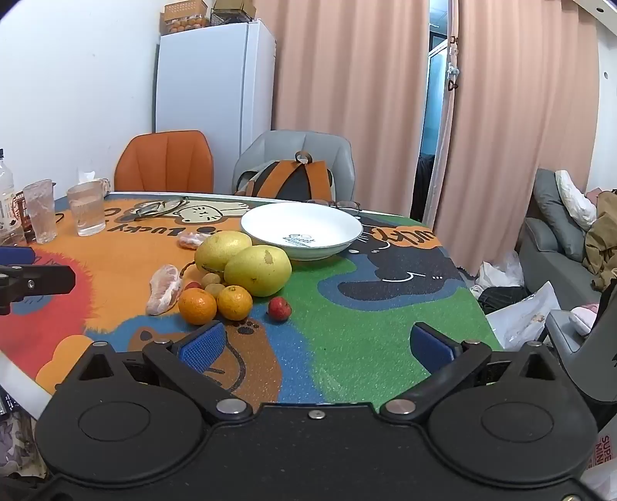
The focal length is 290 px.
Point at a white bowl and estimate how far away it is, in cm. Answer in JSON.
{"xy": [311, 232], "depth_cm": 52.0}
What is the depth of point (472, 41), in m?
1.181
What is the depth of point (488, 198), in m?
1.623
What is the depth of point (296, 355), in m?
0.265
